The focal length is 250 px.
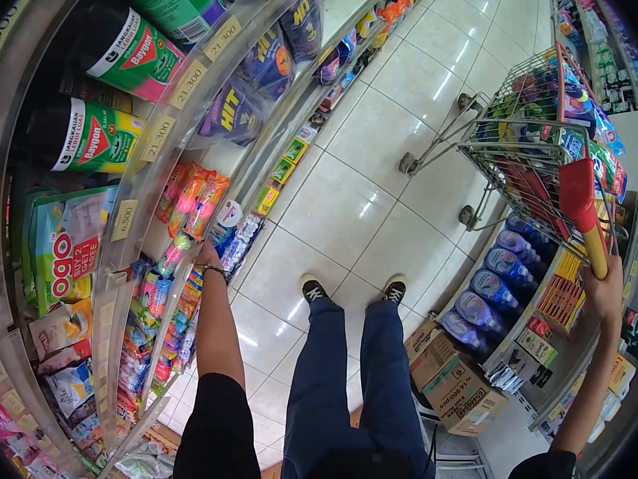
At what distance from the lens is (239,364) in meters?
0.361

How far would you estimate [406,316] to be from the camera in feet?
3.974

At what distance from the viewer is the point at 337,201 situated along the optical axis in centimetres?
111.9

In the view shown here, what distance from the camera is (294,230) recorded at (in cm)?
114.7

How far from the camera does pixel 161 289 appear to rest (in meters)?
0.476

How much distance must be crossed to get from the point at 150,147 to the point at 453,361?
3.862 feet

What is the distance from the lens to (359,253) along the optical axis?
117.6 cm

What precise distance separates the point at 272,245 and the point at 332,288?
14.04 inches

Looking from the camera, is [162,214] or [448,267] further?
[448,267]

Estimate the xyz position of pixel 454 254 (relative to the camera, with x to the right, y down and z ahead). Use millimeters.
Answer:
(713, 81, 1145)

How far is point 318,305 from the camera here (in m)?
1.165

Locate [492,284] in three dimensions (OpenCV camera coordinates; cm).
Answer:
(79.5, 21.0, 90.1)

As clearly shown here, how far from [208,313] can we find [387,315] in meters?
0.854

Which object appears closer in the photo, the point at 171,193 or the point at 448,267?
the point at 171,193

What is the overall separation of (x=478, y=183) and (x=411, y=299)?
721 mm

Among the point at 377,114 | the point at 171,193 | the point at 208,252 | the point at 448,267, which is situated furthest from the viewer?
the point at 448,267

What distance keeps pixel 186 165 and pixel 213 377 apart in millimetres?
402

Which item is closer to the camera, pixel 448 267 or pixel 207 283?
pixel 207 283

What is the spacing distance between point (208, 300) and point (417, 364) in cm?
105.8

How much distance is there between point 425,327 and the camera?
3.823 ft

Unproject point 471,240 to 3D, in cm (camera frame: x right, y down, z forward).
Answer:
(84.6, 0.9, 116.5)

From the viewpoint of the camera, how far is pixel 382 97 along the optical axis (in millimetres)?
1009

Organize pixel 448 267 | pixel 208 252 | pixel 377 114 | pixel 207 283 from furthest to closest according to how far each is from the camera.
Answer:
1. pixel 448 267
2. pixel 377 114
3. pixel 208 252
4. pixel 207 283
